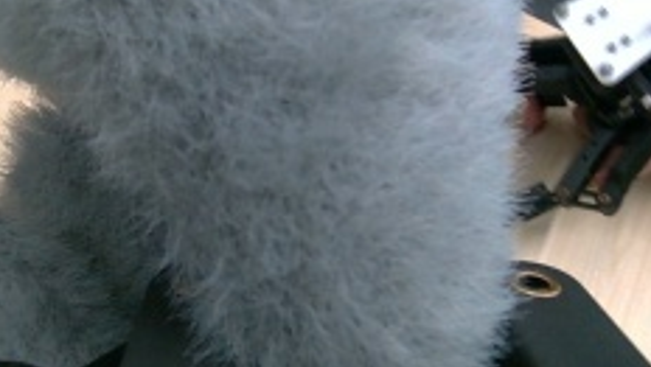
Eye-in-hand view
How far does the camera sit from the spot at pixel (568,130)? 47.0 cm
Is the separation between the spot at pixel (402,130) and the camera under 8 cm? yes
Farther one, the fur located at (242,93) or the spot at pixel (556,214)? the spot at pixel (556,214)
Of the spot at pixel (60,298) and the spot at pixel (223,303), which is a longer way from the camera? the spot at pixel (60,298)
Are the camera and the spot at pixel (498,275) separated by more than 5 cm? yes
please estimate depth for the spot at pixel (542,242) 40.7 cm
